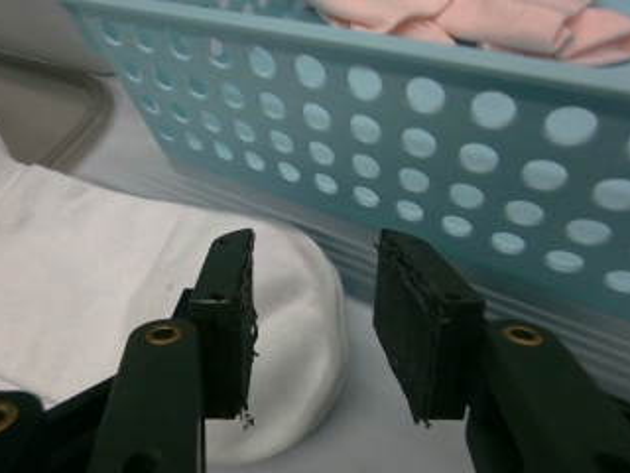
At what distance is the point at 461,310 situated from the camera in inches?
2.84

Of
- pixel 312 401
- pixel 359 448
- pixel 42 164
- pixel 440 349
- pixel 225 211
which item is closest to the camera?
pixel 440 349

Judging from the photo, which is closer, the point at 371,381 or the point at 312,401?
the point at 312,401

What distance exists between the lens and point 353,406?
13.0cm

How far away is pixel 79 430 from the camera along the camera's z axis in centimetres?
5.8

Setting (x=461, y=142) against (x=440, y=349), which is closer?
(x=440, y=349)

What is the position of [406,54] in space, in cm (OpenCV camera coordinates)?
(1.9, -3.8, 9.0)

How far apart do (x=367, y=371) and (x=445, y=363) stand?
0.065 meters

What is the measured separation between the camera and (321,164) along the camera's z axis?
141 millimetres

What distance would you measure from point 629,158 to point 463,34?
0.145 metres

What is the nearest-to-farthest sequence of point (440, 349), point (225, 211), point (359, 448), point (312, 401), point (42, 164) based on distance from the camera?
point (440, 349) < point (312, 401) < point (359, 448) < point (225, 211) < point (42, 164)

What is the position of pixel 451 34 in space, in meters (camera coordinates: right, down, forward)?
(0.067, -0.099, 0.215)

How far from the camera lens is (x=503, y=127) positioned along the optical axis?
98 mm

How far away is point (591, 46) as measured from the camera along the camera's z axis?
19.6 centimetres

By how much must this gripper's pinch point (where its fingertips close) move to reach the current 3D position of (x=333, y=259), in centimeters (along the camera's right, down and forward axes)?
(0.8, 0.0, 4.7)

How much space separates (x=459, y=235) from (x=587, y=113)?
0.186ft

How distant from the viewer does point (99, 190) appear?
0.175 m

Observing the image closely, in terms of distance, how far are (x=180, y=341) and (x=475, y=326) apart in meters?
0.048

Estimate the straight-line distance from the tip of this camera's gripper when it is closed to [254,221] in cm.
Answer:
4.9

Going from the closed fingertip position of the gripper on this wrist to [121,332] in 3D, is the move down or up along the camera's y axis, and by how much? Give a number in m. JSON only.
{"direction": "down", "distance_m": 0.023}

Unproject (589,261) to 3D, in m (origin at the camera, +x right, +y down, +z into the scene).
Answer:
(0.073, 0.007, 0.121)

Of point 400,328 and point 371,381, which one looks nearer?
point 400,328

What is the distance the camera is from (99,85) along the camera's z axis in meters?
0.224

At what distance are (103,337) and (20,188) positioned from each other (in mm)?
97

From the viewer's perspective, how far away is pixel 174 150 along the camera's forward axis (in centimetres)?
18.4

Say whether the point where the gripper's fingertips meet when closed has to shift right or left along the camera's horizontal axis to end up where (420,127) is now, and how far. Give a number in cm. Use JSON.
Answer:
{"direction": "right", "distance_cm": 2.7}

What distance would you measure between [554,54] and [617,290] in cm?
12.1
